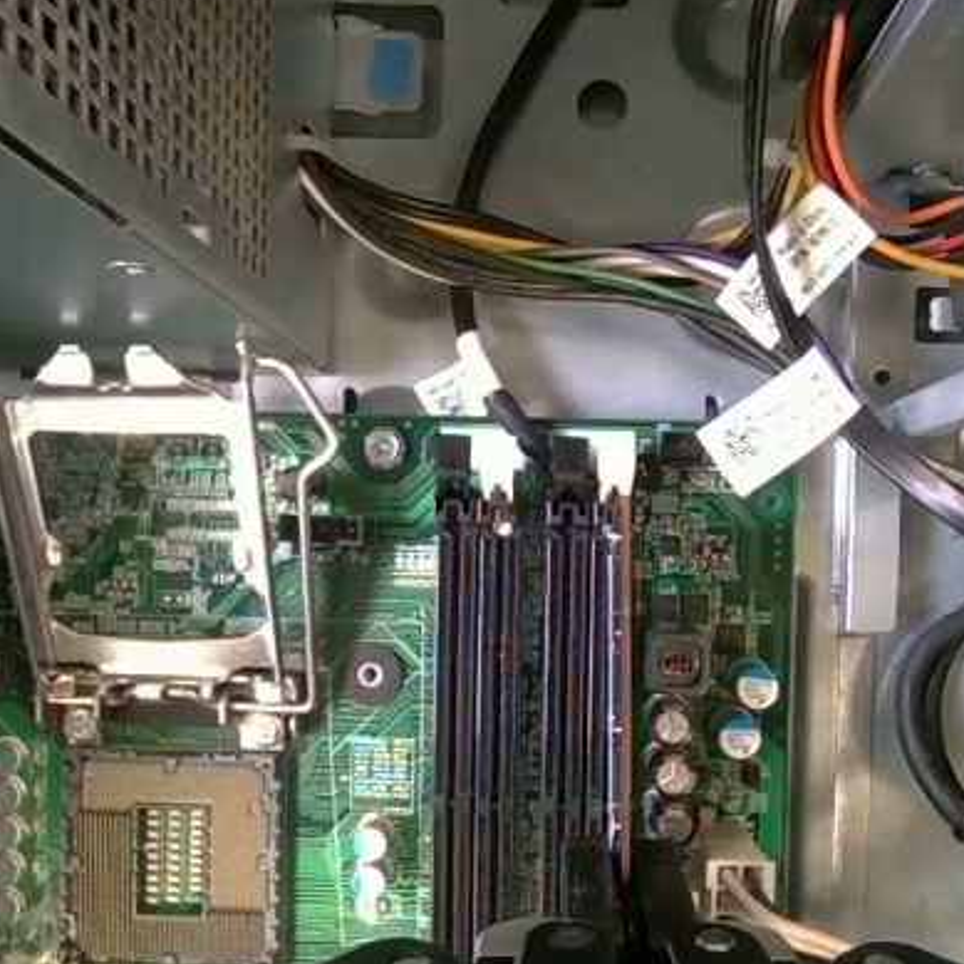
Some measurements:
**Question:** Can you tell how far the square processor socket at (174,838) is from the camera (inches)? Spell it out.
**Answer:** Seven inches.

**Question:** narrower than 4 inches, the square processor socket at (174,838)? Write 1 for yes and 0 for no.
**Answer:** 1

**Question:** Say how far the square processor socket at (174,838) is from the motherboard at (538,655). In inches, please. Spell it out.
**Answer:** Three inches.

